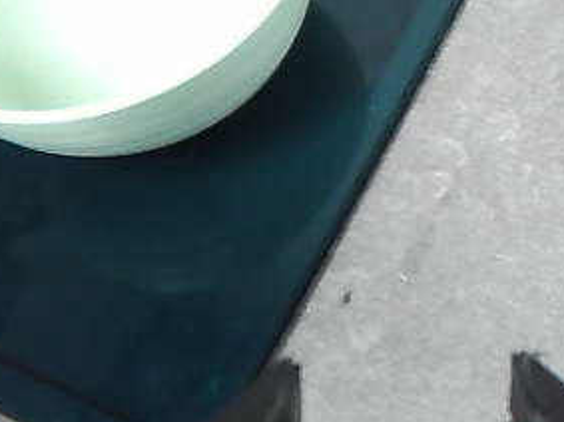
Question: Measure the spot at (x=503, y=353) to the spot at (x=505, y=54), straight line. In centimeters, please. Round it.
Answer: 10 cm

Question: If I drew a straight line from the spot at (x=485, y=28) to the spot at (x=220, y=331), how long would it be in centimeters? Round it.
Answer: 13 cm

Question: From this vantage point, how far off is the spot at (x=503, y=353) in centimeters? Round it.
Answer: 25 cm

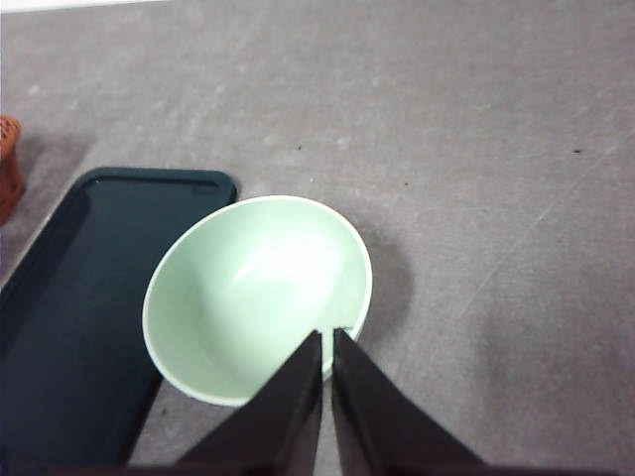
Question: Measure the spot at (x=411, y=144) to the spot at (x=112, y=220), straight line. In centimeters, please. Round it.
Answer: 26 cm

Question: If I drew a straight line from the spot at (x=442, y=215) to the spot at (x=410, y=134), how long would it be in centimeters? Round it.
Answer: 9 cm

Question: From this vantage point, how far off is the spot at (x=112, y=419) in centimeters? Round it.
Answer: 28 cm

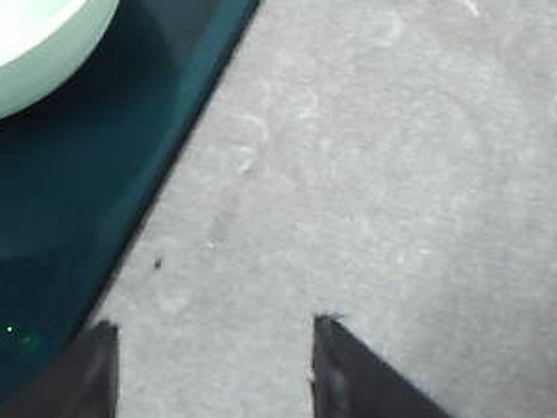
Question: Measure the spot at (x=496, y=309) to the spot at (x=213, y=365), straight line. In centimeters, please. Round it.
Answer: 9 cm

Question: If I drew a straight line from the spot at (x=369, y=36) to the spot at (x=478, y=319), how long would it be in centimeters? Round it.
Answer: 11 cm

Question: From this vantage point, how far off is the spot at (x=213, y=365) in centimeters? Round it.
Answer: 25 cm

